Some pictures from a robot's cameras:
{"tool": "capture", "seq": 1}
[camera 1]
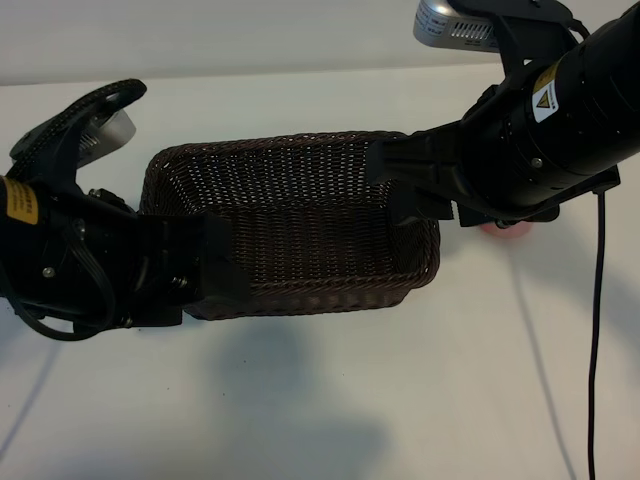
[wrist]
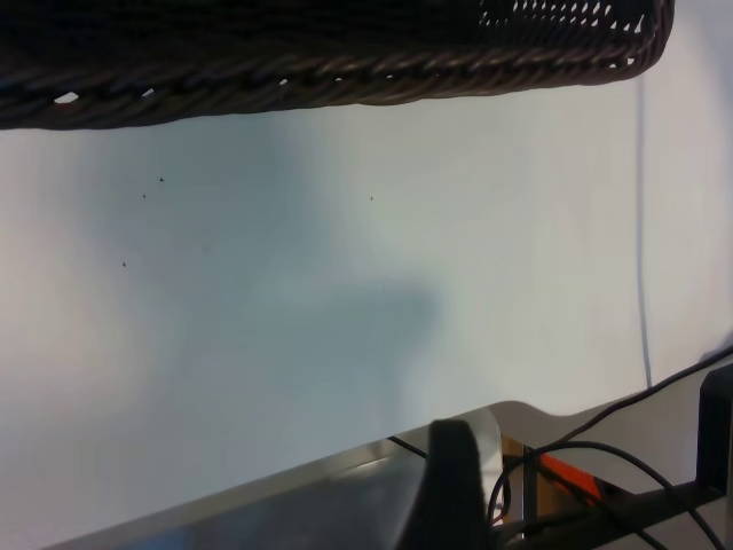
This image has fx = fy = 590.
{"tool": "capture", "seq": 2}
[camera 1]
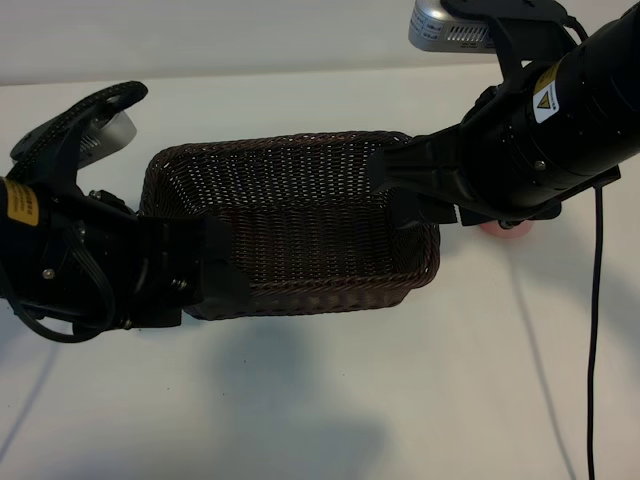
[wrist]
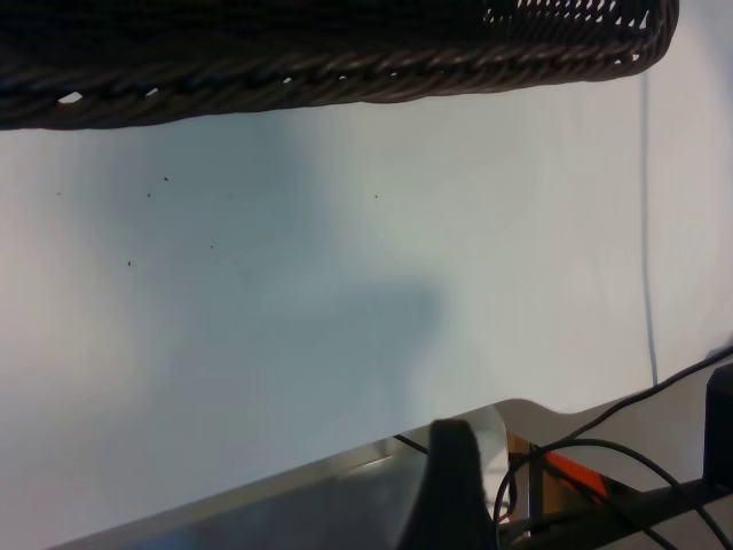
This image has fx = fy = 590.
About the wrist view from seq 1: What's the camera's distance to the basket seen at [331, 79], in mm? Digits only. 211
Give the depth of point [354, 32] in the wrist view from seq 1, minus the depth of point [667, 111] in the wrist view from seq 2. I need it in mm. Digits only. -125
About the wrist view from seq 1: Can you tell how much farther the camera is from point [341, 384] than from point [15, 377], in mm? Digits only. 82
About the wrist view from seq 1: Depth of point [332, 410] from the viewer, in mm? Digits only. 350
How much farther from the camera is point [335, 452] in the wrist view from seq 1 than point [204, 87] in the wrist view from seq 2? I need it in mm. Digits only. 163
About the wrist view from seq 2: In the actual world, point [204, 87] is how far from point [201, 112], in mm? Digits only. 8
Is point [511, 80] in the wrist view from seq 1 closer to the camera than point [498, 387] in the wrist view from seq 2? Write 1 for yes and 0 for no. 1
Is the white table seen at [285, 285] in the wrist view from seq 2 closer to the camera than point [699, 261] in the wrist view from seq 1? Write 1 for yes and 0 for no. 1
